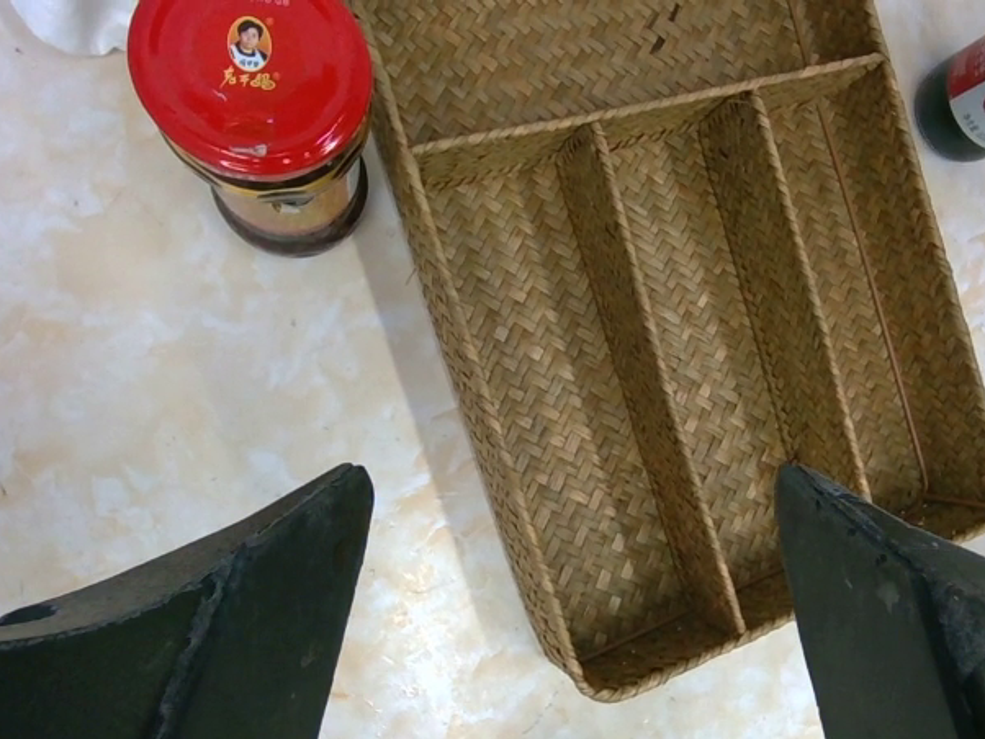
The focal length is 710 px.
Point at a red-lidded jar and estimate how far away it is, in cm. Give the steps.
Pixel: (247, 66)
Endpoints: (159, 128), (367, 128)
Span in the image = 367 - 159 = 208 px
Real span ≈ 5.7 cm
Depth = focal length · real span / span in the image = 710 · 5.7 / 208 = 19.5 cm
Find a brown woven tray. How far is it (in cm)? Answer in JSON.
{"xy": [652, 162], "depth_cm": 38.3}
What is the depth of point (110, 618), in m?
0.07
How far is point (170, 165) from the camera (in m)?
0.32
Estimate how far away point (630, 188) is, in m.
0.38
